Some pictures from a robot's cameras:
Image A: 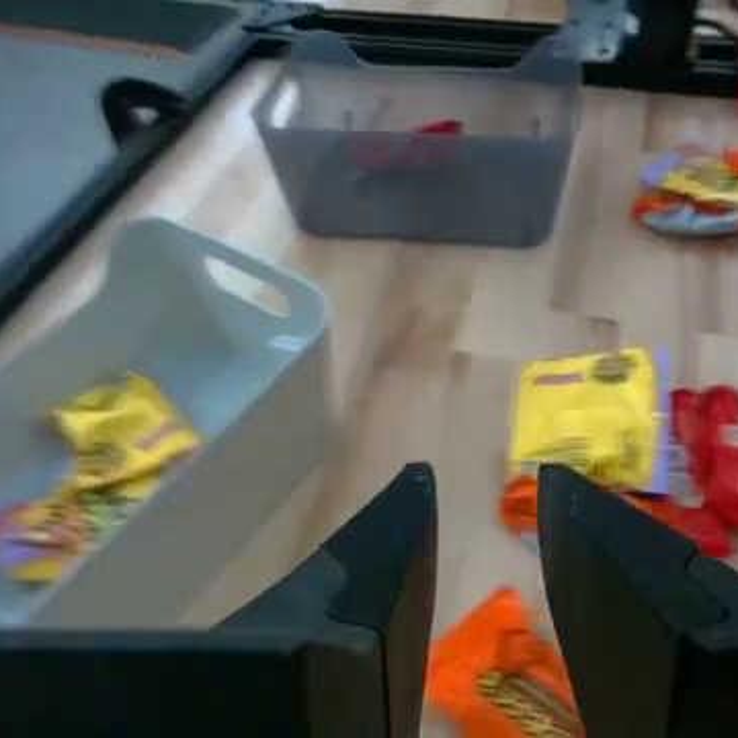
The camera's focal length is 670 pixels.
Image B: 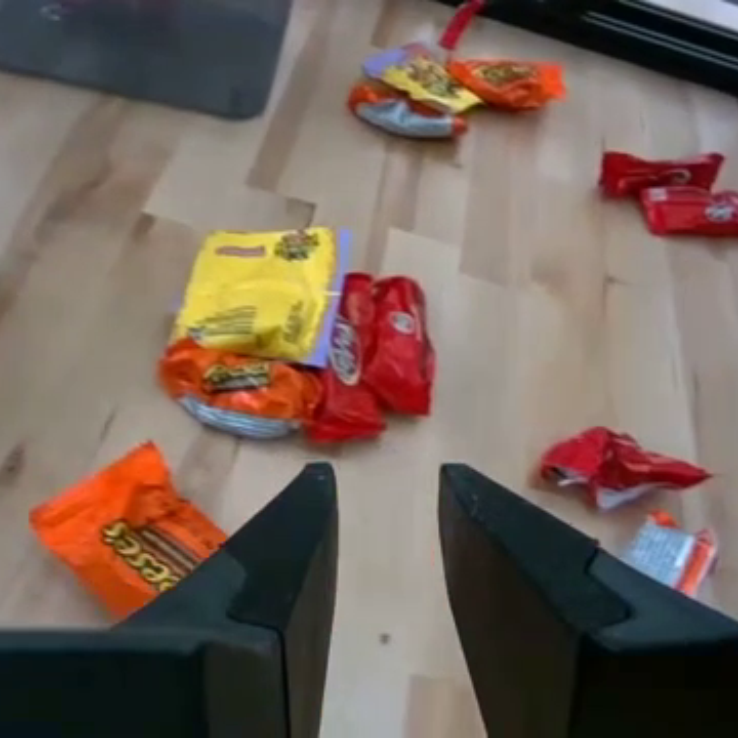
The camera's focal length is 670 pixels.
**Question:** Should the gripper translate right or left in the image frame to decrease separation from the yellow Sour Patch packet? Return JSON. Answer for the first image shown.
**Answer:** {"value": "right"}

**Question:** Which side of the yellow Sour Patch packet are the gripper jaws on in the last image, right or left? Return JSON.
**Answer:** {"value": "right"}

